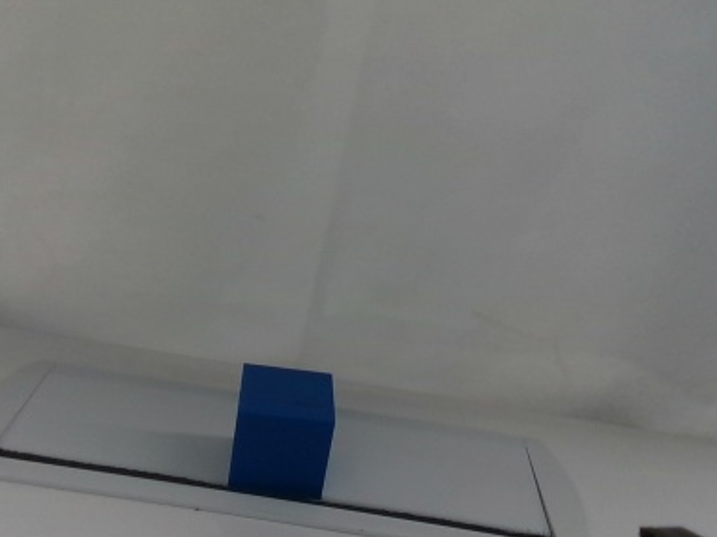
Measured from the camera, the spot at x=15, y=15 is 0.475 m away.
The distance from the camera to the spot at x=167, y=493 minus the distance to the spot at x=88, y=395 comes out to -0.073 m.
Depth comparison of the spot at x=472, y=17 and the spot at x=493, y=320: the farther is the spot at x=493, y=320.
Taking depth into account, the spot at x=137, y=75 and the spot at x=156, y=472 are 0.224 m apart.
